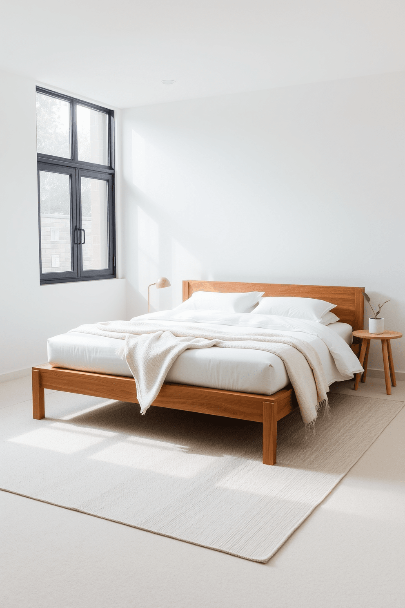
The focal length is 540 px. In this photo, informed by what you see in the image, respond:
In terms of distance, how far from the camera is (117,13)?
134 inches

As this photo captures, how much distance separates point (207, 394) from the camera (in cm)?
310

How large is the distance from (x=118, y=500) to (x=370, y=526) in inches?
43.8

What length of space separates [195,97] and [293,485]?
4.11 meters

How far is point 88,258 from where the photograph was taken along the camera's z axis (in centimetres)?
575

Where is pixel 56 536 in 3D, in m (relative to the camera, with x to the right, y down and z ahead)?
(-0.59, 0.94, 2.19)

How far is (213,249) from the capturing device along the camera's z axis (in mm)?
5543

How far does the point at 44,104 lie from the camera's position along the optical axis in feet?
16.9

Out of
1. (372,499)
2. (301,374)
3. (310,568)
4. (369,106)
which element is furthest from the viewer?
(369,106)

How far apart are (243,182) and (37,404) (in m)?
2.94

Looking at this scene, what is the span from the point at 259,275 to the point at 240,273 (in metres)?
0.21

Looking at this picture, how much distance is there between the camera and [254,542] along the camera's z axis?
2125mm

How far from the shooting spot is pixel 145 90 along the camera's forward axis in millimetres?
5164

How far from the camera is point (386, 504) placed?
245cm

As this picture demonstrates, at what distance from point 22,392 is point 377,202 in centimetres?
340

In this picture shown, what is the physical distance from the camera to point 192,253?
18.6 ft

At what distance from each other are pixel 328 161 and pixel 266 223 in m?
0.81

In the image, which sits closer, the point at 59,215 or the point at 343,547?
the point at 343,547

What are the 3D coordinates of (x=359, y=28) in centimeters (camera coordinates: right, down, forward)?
(106, -185, 362)

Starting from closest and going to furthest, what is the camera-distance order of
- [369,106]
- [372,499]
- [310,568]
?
[310,568], [372,499], [369,106]

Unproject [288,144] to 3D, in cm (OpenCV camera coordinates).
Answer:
(81, -150, 507)

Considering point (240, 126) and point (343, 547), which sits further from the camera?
point (240, 126)
